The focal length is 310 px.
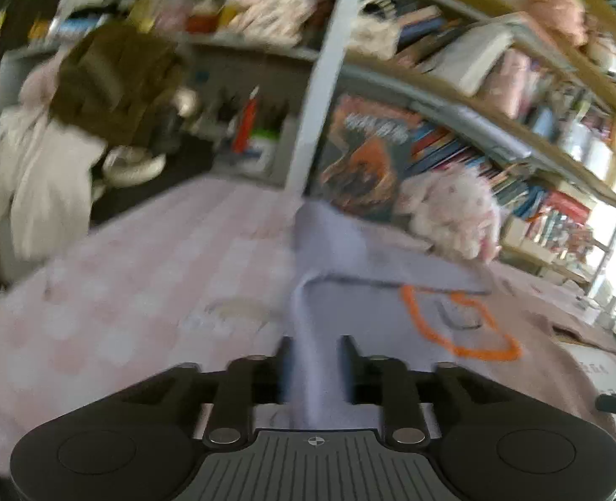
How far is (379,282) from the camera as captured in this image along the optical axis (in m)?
0.35

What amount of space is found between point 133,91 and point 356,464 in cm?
59.0

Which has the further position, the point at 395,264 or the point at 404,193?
the point at 404,193

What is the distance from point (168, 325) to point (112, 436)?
0.17 metres

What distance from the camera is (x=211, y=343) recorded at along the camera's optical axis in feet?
0.69

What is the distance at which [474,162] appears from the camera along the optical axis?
67.0 centimetres

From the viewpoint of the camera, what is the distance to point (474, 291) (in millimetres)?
412

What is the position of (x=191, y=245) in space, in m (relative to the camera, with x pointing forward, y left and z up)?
(0.334, 0.130, 0.007)

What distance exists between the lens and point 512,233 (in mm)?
687

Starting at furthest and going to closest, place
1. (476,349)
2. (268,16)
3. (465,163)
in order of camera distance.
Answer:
(465,163) > (268,16) > (476,349)

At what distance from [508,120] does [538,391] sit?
23.25 inches

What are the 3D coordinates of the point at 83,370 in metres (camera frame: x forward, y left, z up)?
(0.149, 0.141, -0.072)

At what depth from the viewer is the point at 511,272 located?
0.62 metres

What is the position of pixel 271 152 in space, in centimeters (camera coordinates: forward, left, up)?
(67.9, 8.2, 22.1)

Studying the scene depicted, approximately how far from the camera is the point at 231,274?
30.5cm

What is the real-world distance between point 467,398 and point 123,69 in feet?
1.92

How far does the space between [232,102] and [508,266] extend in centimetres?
83.3

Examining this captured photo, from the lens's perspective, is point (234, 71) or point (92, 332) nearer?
point (92, 332)

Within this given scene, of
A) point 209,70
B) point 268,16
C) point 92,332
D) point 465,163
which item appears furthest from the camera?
point 209,70

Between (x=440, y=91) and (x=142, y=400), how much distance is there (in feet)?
2.38

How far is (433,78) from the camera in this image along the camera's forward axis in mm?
553

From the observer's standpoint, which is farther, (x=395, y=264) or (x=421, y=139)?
(x=421, y=139)

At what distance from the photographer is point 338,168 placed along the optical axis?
59.9 centimetres
